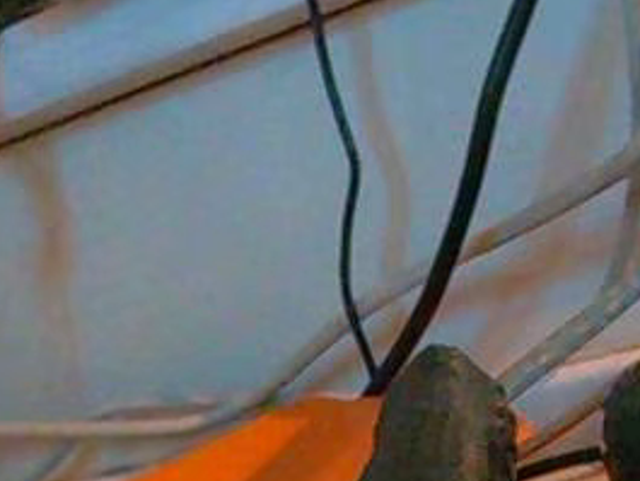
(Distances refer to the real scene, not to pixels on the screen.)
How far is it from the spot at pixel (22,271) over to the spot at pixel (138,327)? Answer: 6.2 cm
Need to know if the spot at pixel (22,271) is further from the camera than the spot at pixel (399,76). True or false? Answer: true
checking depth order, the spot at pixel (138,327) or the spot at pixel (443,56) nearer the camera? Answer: the spot at pixel (443,56)
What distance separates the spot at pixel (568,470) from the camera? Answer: 35.0 cm
